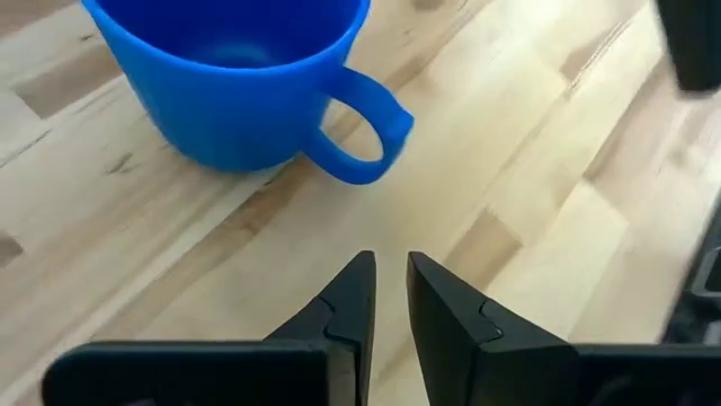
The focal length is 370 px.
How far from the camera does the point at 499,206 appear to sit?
21.6 cm

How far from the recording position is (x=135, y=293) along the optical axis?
15.1 cm

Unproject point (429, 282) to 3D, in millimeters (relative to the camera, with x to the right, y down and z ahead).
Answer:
(15, 17, 84)

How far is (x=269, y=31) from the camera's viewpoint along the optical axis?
182 millimetres

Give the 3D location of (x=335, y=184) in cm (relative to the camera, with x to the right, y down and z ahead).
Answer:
(-1.5, -1.1, 19.0)

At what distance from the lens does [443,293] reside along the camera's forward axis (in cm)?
7.8

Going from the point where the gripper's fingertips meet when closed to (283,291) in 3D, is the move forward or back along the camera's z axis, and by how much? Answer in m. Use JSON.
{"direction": "forward", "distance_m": 0.059}

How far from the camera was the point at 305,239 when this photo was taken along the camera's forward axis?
0.584 ft

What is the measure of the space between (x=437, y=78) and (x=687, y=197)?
212mm

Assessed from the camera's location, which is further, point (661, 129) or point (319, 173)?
point (661, 129)

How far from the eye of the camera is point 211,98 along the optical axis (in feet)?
0.352

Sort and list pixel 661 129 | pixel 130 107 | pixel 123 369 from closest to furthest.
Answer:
pixel 123 369 < pixel 130 107 < pixel 661 129

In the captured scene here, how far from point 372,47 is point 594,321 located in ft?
0.690

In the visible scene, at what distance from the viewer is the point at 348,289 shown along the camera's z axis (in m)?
0.079

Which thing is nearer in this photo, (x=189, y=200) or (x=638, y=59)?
(x=189, y=200)

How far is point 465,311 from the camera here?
0.070 metres

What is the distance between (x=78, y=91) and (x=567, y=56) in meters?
0.308

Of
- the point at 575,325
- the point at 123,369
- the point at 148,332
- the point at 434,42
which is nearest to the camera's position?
the point at 123,369

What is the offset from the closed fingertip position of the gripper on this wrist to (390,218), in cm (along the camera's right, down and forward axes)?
(0.4, -1.3, 8.4)

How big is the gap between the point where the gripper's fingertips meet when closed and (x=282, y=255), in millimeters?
80

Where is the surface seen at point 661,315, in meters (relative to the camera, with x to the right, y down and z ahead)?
(0.191, 0.070, 0.230)

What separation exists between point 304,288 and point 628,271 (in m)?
0.207

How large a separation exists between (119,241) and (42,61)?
9.1 centimetres

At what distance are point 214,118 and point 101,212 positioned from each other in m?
0.079

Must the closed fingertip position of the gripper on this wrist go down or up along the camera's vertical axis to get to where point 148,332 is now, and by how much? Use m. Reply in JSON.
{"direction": "down", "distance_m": 0.033}

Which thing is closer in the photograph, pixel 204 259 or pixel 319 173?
pixel 204 259

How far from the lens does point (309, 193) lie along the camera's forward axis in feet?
0.605
